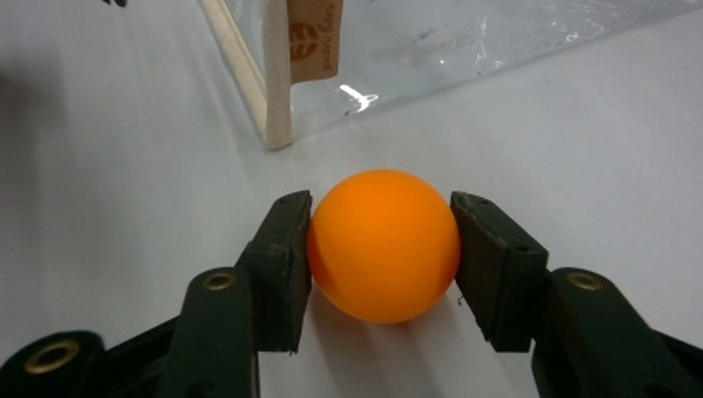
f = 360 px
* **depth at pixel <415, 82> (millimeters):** 159
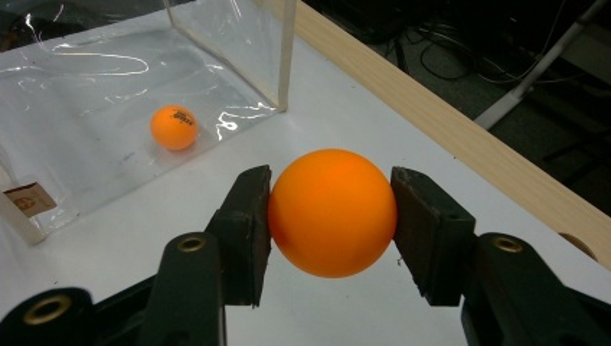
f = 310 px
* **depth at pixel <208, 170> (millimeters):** 289
